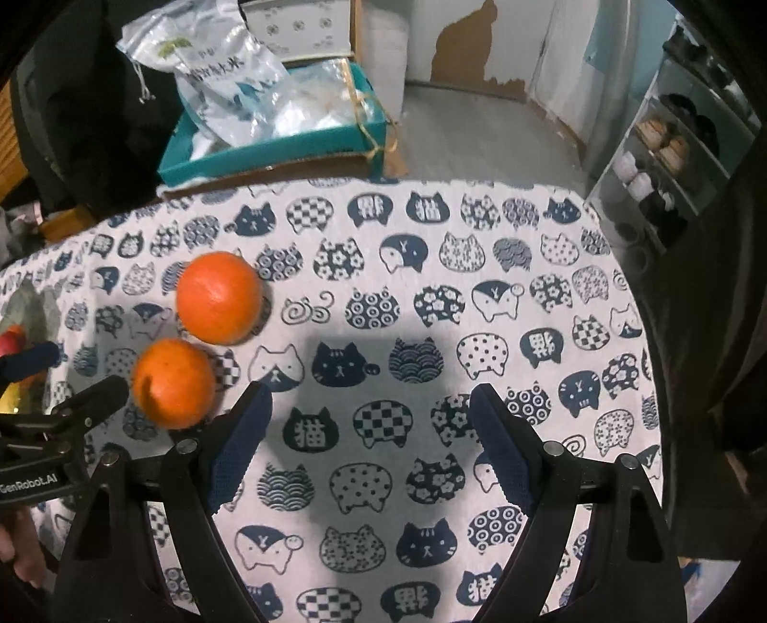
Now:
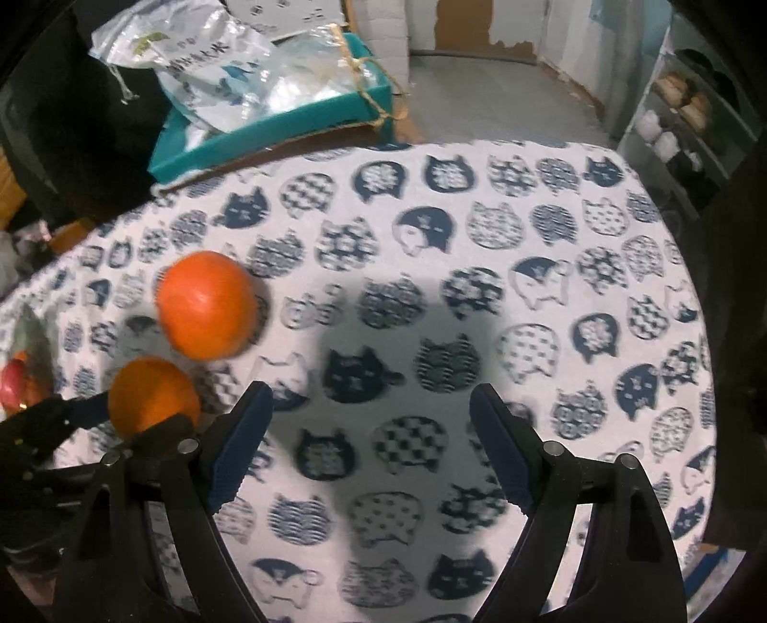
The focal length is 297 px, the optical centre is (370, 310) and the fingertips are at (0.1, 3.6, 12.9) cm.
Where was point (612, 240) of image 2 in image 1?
[563, 269]
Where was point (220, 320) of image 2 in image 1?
[230, 313]
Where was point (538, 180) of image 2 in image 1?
[502, 217]
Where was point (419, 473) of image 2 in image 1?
[389, 448]
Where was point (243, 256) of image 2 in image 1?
[251, 261]
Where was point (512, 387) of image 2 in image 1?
[468, 383]
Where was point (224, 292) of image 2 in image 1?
[236, 289]
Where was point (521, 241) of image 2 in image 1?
[483, 266]
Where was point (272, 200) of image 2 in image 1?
[278, 215]
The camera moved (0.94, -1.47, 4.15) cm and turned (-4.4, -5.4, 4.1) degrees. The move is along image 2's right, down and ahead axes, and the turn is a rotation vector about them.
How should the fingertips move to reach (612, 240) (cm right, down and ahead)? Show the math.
Same point in image 1: (563, 269)
Lens distortion: too large to triangulate
Estimated depth ≈ 16.6 cm
Right of the camera ≈ 18.6 cm
Down from the camera ≈ -5.4 cm
From the fingertips = (right, down, depth) - fingertips = (18.6, -5.4, 16.6) - (0.1, 3.6, 12.9) = (18.5, -9.0, 3.7) cm
Between the fingers? no
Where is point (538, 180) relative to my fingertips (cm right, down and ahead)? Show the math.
Same point in image 1: (502, 217)
Lens distortion: too large to triangulate
Estimated depth ≈ 18.9 cm
Right of the camera ≈ 13.2 cm
Down from the camera ≈ -10.2 cm
From the fingertips = (right, down, depth) - fingertips = (13.2, -10.2, 18.9) - (0.1, 3.6, 12.9) = (13.1, -13.8, 6.0) cm
Between the fingers? no
